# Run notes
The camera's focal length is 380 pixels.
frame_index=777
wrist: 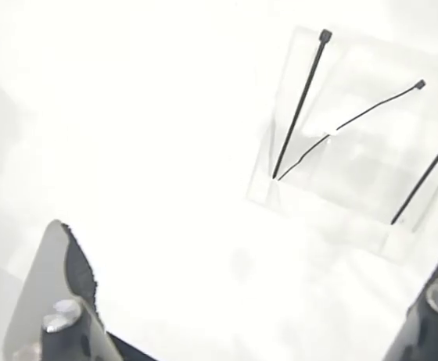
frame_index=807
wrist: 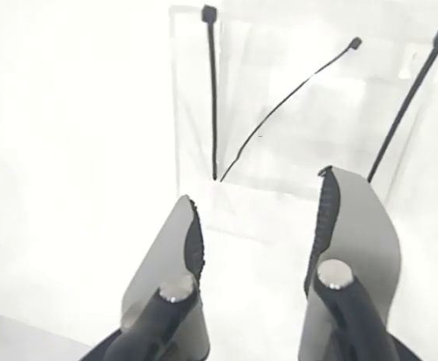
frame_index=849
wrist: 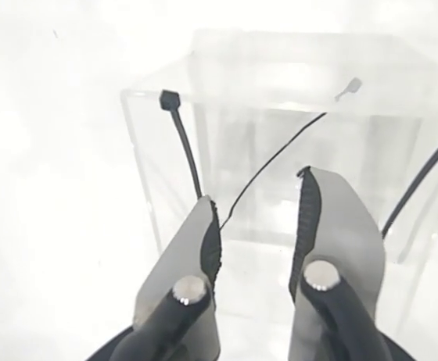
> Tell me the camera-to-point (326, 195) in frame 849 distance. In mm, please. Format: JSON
{"value_mm": 102}
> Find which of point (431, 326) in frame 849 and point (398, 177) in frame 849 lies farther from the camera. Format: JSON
{"value": "point (431, 326) in frame 849"}
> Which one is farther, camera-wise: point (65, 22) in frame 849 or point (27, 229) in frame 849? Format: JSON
{"value": "point (27, 229) in frame 849"}
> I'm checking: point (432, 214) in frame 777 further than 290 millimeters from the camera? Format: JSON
{"value": false}
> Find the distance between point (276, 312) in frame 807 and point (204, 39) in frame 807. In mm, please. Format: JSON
{"value_mm": 175}
